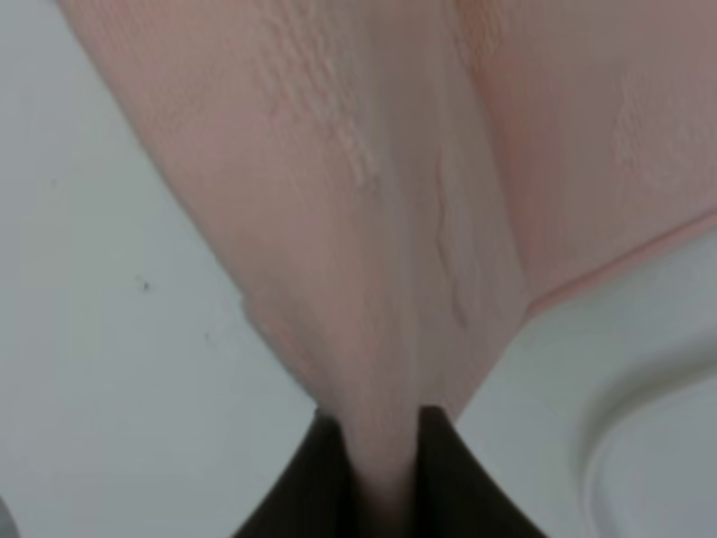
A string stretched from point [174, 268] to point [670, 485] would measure 0.186 m.
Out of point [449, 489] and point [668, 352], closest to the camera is point [449, 489].
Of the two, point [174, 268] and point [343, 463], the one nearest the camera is point [343, 463].
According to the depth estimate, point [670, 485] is 0.238 m from the camera.
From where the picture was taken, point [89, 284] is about 0.239 m away.
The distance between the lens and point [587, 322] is 0.223 m.
